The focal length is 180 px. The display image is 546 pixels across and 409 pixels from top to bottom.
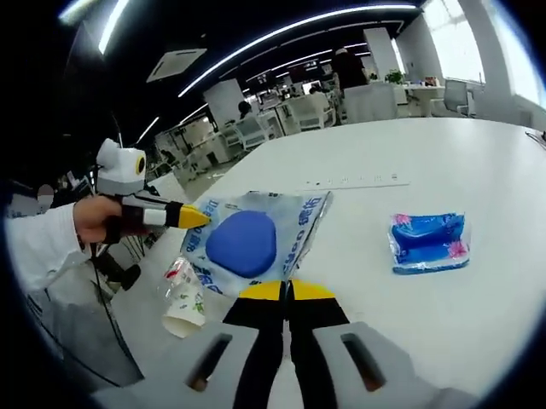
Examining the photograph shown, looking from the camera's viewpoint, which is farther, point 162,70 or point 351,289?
point 162,70

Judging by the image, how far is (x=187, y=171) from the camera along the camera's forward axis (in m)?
4.256

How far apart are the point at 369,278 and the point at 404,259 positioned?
58 millimetres

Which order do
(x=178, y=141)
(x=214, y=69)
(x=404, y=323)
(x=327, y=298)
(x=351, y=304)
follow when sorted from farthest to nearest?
(x=178, y=141), (x=214, y=69), (x=351, y=304), (x=404, y=323), (x=327, y=298)

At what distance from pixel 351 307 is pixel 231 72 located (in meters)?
6.184

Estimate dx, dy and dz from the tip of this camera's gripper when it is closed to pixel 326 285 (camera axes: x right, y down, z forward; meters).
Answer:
(0.052, 0.066, 0.101)

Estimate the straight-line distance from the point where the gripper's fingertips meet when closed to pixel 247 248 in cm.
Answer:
6.1

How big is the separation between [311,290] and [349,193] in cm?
32.8

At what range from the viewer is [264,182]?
1.915 ft

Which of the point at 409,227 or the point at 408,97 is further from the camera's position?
the point at 408,97

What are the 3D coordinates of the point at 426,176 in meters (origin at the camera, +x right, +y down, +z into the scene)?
(0.337, -0.053, 0.319)

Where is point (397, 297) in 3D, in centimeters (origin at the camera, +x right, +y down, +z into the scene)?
(14.6, 12.5, 16.8)

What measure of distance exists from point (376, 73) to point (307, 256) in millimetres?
5925

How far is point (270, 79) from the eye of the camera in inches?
113.93

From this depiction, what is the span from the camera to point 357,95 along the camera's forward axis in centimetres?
120.9

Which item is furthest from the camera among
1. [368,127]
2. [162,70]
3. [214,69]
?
[214,69]

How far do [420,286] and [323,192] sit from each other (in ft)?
0.982

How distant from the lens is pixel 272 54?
13.350ft

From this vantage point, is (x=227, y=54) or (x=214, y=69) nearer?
(x=227, y=54)

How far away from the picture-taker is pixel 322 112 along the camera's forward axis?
245.9cm

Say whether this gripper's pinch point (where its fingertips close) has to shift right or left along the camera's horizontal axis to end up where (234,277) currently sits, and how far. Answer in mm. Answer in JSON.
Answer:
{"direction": "left", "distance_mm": 59}

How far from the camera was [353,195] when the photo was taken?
370 mm

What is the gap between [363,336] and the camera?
0.046 m

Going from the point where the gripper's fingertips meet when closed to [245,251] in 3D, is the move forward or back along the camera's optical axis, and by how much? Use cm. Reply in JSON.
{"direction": "forward", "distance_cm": 4.0}

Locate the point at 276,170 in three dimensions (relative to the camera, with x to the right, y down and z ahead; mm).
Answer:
(-17, -102, 633)

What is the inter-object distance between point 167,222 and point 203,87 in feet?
19.586

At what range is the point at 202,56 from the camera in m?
2.804
